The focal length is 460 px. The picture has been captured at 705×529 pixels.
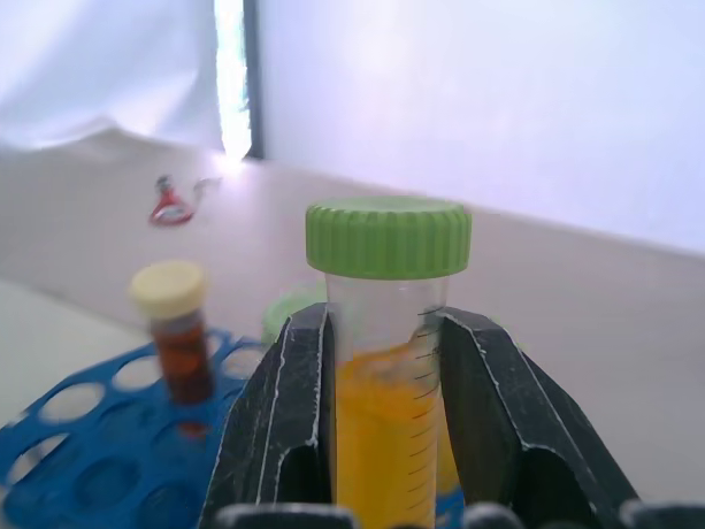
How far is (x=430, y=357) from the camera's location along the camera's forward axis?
96mm

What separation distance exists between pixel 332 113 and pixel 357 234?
899 mm

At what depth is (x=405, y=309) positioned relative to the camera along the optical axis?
0.090 meters

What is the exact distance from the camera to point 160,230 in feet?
1.671

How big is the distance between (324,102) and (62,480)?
84.5 cm

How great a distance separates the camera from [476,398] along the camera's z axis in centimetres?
7.4

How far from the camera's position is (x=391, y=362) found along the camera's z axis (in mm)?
93

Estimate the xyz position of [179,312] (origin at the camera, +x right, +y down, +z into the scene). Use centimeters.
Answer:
(-7.8, 2.2, 20.5)

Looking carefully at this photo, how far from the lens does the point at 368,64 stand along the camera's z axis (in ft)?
2.828

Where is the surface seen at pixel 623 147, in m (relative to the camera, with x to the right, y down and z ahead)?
(0.451, -0.194, 0.755)

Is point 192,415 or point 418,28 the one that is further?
point 418,28

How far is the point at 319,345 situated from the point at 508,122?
83.0 centimetres

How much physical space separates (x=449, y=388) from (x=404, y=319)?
0.018m

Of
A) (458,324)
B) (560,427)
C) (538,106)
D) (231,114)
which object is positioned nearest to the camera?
(560,427)

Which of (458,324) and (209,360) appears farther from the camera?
(209,360)

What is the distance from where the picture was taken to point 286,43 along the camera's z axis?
35.56 inches

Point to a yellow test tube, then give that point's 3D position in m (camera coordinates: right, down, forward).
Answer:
(385, 372), at (0.007, 0.022, 0.093)

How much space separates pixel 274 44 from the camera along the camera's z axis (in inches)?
35.94
